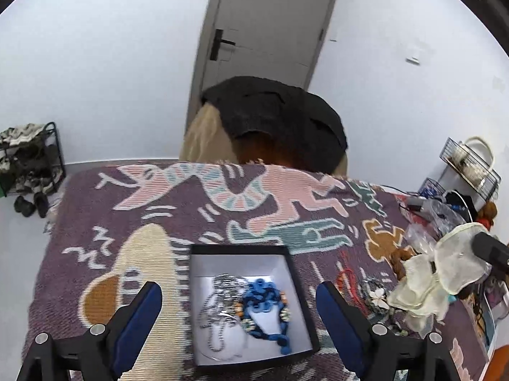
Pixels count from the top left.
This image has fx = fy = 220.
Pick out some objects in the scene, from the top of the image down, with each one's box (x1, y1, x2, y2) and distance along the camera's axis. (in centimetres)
1. black jacket: [202, 77, 347, 173], 60.2 cm
2. black jewelry box: [189, 244, 320, 373], 19.3 cm
3. silver chain necklace: [198, 274, 247, 353], 22.1 cm
4. blue beaded bracelet: [235, 278, 291, 355], 23.0 cm

